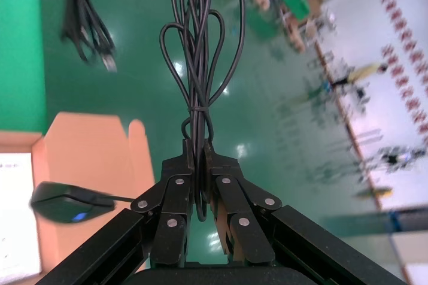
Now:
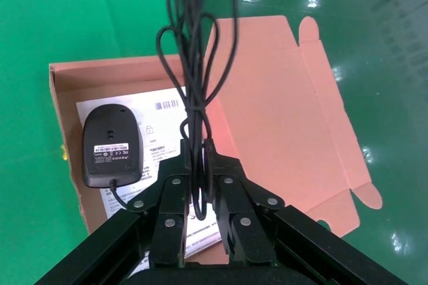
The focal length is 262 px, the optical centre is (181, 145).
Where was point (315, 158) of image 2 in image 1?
hidden
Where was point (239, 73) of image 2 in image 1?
[69, 152]
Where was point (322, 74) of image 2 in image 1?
[144, 159]
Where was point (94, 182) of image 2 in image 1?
out of view
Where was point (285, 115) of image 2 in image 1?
[102, 185]
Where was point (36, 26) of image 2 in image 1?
out of view
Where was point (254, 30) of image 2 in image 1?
[91, 124]
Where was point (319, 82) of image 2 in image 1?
[140, 164]
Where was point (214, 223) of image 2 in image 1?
[26, 262]
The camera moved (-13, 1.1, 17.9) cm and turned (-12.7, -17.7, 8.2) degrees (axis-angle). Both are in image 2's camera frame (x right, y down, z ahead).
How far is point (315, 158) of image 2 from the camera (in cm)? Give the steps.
Match in image 1: hidden, so can't triangulate
Estimated depth ≈ 36.9 cm
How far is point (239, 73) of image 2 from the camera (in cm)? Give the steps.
Match in image 1: (69, 152)
Lens distortion: small
Corrected for the turn = (69, 152) rotated by (12.7, 17.7, -8.2) degrees = (153, 104)
Shift in x = 153 - 239 = -86 px
Pixels from centre = 153 - 181 = -28 px
Depth = (focal length * move right - pixels from centre * move ahead) / shift = (262 * (-13) - (-28) * 17.9) / (-86) = (-3406 - (-501.2)) / (-86) = -2904.8 / (-86) = 33.8 cm
